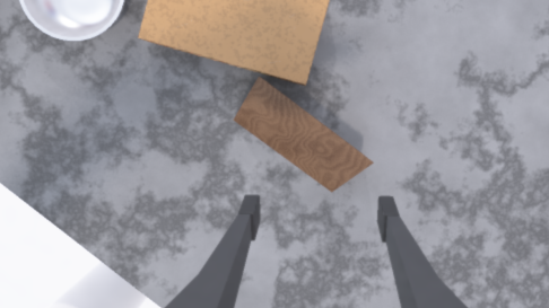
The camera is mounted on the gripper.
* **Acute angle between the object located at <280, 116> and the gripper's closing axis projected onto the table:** 36°
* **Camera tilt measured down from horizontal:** 82°
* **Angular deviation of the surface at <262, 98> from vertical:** 38°
